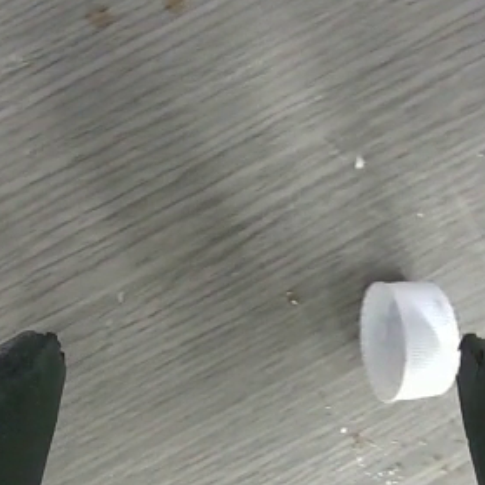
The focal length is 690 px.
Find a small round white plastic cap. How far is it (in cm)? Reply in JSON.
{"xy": [409, 341], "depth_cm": 16.5}
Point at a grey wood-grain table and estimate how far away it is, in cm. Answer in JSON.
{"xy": [150, 63], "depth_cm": 15.9}
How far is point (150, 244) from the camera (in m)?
0.172
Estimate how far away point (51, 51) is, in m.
0.154
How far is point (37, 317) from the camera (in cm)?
17.2
